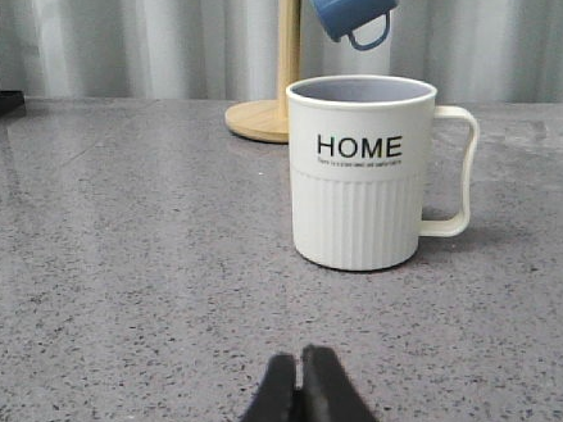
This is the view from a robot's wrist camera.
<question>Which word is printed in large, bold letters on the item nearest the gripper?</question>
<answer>Home</answer>
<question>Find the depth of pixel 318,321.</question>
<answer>11.7 inches</answer>
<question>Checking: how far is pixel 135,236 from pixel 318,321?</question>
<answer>5.8 inches</answer>
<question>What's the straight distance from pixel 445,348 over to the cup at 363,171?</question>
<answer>3.8 inches</answer>
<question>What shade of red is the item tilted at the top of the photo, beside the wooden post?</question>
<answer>It's blue, not red.</answer>
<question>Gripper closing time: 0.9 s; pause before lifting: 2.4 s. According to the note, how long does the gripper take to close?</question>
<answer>The gripper takes 0.9 s to close.</answer>
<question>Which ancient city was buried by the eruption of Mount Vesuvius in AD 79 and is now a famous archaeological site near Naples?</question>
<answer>The city was Pompeii.</answer>
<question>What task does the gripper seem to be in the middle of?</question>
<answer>Handling mugs near a stand</answer>
